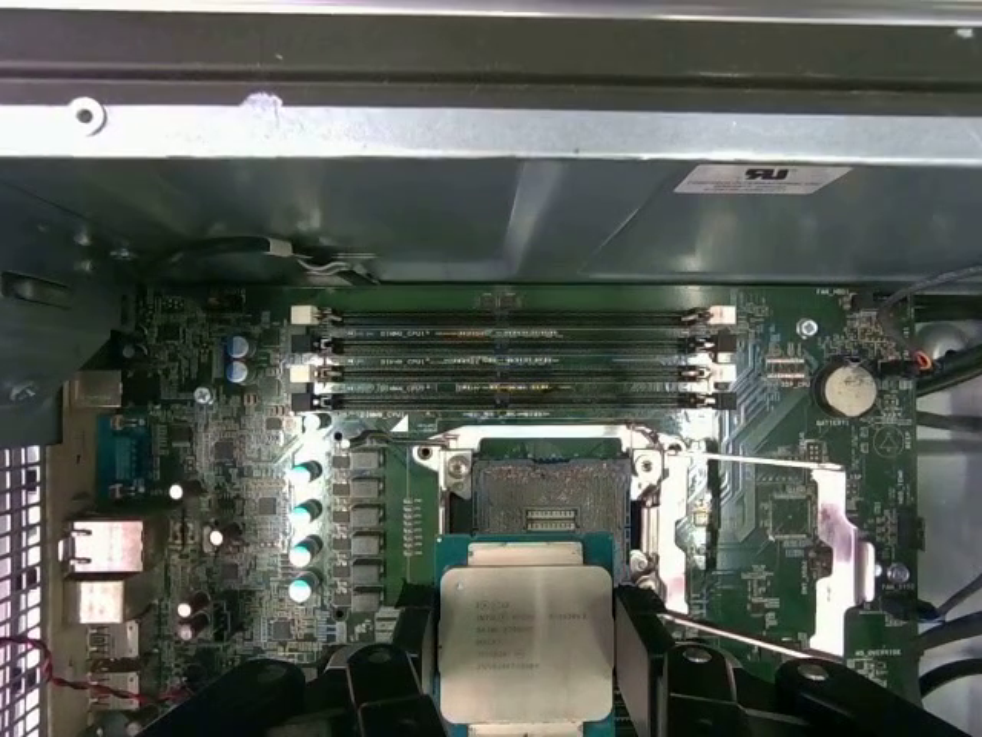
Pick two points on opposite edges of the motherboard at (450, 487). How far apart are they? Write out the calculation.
Physical span ≈ 30.7 cm
Opposite edges: (95, 489), (914, 486)
Span in the image = √((914 − 95)² + (489 − 486)²) = 819 px
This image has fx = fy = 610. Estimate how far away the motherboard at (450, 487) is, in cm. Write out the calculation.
Distance from the camera = focal length × physical span ÷ span in the image = 610 × 30.7 ÷ 819 = 22.9 cm
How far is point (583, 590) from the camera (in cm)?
15.1
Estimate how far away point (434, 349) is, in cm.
22.8
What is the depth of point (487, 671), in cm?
14.9
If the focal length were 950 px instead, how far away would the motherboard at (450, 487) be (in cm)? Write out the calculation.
Distance from the camera = focal length × physical span ÷ span in the image = 950 × 30.7 ÷ 819 = 35.6 cm
